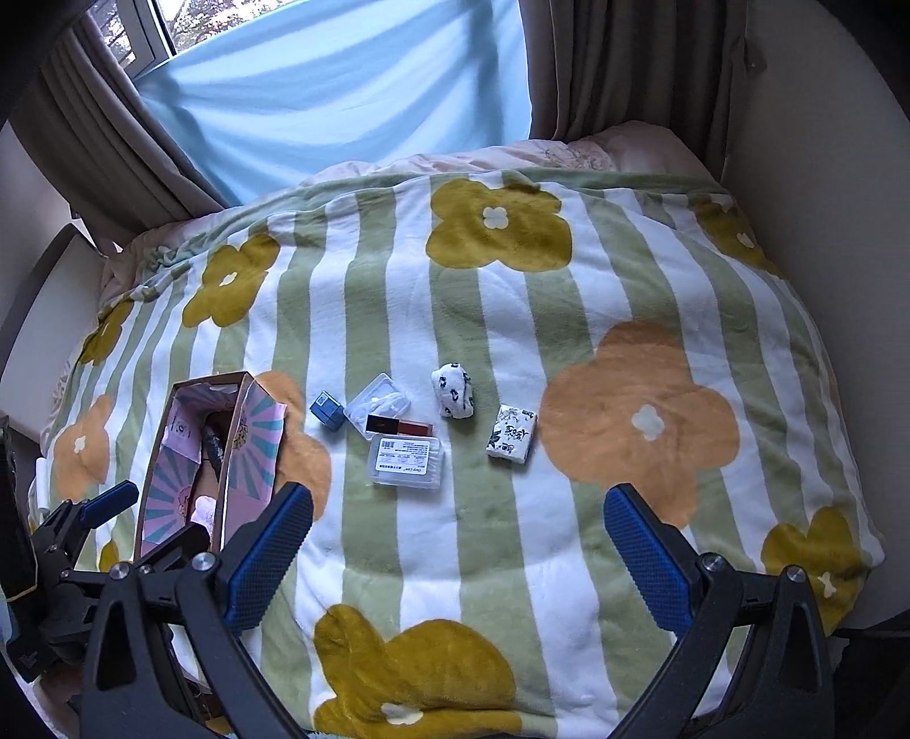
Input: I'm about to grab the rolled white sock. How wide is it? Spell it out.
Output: five centimetres
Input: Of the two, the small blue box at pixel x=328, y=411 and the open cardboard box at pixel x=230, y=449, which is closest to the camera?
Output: the open cardboard box
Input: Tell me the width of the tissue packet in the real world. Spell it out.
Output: five centimetres
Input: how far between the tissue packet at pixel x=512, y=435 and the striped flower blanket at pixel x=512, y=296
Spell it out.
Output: twenty centimetres
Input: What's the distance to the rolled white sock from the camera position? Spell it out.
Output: forty-two centimetres
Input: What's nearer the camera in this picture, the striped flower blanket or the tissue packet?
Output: the tissue packet
